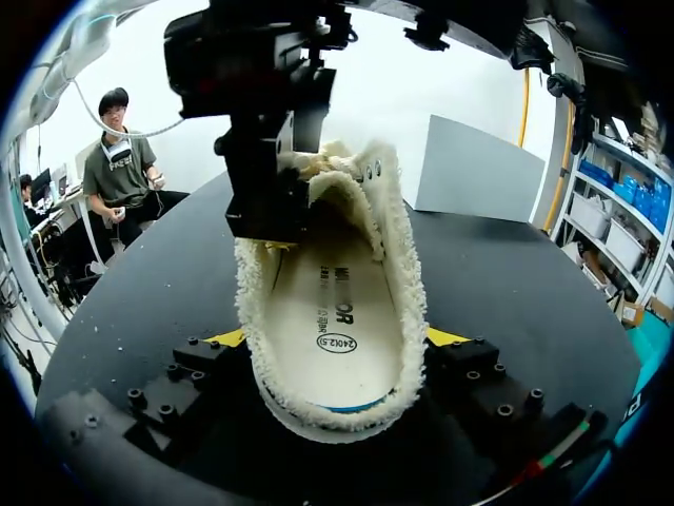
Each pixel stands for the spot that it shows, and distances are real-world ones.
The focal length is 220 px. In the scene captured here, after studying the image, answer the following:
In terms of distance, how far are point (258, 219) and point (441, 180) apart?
0.916ft

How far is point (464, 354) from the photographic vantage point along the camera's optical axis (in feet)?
0.224

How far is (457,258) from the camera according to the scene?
20.4 cm

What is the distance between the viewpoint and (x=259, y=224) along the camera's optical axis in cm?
8.7

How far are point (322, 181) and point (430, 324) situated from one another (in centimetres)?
11.3

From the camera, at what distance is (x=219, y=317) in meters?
0.125

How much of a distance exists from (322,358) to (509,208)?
0.414m

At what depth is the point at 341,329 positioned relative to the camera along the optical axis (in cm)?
9.5

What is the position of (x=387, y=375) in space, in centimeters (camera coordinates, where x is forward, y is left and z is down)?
(7.2, -1.8, 4.6)

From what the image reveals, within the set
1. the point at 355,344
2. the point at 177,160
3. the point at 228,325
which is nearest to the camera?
the point at 355,344

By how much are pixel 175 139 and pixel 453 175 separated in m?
1.807

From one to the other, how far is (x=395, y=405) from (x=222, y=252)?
188mm

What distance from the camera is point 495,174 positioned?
276 millimetres

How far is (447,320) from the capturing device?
13.6 cm

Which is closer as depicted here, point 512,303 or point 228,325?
point 228,325

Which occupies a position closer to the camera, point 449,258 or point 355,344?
point 355,344

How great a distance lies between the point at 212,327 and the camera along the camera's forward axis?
0.118 metres

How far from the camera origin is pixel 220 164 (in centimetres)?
133.9

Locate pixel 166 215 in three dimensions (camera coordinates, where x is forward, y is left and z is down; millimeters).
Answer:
(256, 255, -53)

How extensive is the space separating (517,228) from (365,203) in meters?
0.351

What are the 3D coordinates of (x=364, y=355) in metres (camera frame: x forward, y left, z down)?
(0.083, -0.011, 0.042)

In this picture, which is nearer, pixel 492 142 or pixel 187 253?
pixel 187 253

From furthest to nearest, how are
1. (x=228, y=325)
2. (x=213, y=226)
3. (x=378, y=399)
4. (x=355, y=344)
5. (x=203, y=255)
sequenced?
(x=213, y=226), (x=203, y=255), (x=228, y=325), (x=355, y=344), (x=378, y=399)
